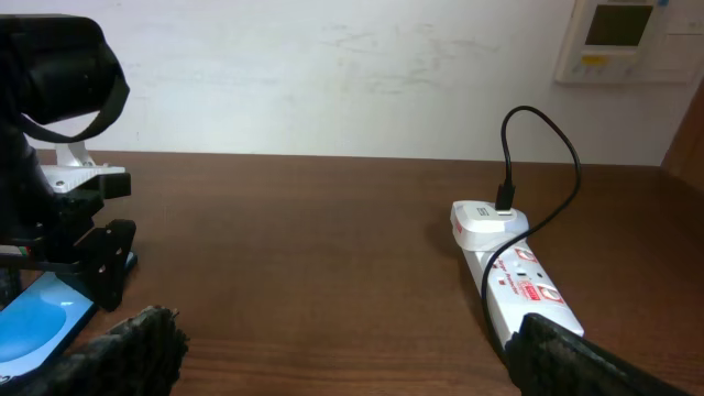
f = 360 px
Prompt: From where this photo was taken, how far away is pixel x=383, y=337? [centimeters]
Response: 29.7 cm.

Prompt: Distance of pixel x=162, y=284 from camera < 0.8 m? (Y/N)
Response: Y.

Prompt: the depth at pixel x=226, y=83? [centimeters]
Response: 57.1 cm.

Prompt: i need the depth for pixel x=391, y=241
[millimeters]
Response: 416 mm.

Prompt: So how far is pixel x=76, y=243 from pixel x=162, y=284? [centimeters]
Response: 9.1 cm.

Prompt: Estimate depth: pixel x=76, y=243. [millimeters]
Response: 270 mm.

